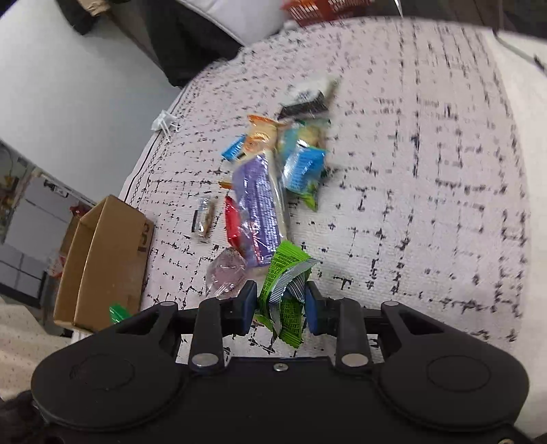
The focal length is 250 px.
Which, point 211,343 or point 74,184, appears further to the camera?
point 74,184

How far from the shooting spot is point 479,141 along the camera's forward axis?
0.592 ft

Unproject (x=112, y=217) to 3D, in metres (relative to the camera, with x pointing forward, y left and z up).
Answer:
(0.316, 0.245, 0.011)

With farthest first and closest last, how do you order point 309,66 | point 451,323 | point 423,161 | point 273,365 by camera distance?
1. point 309,66
2. point 423,161
3. point 451,323
4. point 273,365

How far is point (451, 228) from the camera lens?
0.173 meters

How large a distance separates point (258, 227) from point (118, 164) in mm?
1452

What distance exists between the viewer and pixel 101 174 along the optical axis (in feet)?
3.897

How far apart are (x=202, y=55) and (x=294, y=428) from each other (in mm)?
690

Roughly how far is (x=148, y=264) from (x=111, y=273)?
0.238 ft

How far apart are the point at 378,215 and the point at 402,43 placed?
281 mm

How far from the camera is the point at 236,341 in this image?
8.74 inches

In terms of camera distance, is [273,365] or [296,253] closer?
[273,365]

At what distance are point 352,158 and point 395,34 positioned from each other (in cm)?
26.0

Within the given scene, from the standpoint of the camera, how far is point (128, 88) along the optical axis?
3.844 feet

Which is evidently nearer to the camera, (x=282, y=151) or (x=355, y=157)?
(x=355, y=157)

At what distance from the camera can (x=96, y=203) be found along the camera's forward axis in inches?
47.15

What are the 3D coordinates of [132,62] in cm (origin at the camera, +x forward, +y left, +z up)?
(113.1, 90.5, 99.8)

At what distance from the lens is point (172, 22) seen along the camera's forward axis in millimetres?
419

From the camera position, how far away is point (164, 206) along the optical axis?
39.2cm

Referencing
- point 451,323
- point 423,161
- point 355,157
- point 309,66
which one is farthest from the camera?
point 309,66

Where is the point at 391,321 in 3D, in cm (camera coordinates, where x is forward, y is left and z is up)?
(7.5, -3.7, -3.2)

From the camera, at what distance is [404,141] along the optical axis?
217 mm

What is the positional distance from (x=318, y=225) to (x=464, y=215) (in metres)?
0.130
